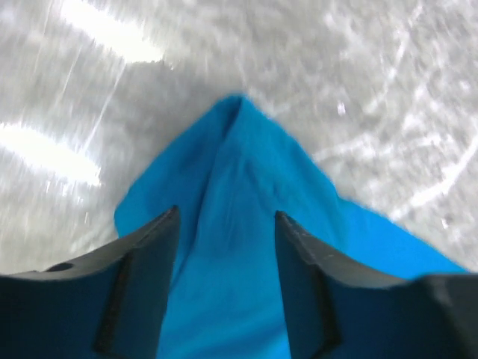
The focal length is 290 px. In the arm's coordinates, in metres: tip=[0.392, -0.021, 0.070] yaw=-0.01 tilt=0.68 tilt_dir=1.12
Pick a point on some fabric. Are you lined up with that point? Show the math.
Fabric: at (234, 170)
Going straight down, the gripper lands at: (205, 188)
Offset right in the image ≈ 0.020 m
Offset up in the image ≈ 0.011 m
Image right, in the arm's axes = (cos(yaw), sin(yaw)) = (cos(-0.01), sin(-0.01)) = (1.000, -0.010)
Image up, in the arm's axes = (-sin(yaw), cos(yaw)) = (0.010, 1.000)
Move = offset right · image right + offset up · image up = 0.020 · (1.000, -0.010) + 0.011 · (0.010, 1.000) = (0.020, 0.011) m
New position = tip + move = (0.392, -0.021) + (0.020, 0.011) = (0.412, -0.010) m
Distance to move = √(0.020² + 0.011²) = 0.023 m
Lined up (within 0.02 m)? 0.023 ≥ 0.02, so no
